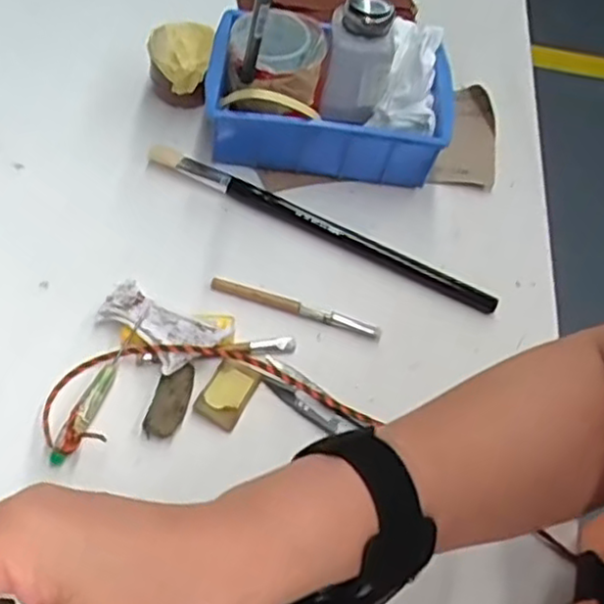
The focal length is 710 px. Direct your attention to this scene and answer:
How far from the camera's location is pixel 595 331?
35.4 cm

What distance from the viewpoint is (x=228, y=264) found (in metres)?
0.534

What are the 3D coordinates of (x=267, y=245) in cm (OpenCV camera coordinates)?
(-2.7, -4.4, 54.7)

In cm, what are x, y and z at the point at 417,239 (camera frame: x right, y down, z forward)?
(9.1, -5.0, 55.9)

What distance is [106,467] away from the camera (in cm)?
44.0

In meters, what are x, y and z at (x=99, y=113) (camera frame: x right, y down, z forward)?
(-0.180, -0.168, 0.614)

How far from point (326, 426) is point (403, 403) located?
0.060 m

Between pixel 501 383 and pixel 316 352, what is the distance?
192 mm

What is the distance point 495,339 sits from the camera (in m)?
0.539

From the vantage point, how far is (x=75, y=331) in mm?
500

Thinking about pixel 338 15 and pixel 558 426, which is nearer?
pixel 558 426

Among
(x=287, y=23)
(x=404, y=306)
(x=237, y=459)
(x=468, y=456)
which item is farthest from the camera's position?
(x=287, y=23)

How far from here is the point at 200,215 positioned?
557mm

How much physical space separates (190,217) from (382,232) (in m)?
0.152

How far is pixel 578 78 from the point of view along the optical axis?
1.865 metres

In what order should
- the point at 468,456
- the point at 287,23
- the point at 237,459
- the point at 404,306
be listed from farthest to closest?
1. the point at 287,23
2. the point at 404,306
3. the point at 237,459
4. the point at 468,456

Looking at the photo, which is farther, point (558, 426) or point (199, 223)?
point (199, 223)

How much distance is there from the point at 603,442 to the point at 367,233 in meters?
0.285

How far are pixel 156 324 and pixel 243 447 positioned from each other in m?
0.104

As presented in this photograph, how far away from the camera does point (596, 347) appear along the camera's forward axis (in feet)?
1.131

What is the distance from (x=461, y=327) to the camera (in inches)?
21.24

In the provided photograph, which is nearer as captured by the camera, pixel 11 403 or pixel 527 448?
pixel 527 448

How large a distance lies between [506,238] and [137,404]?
1.056 ft
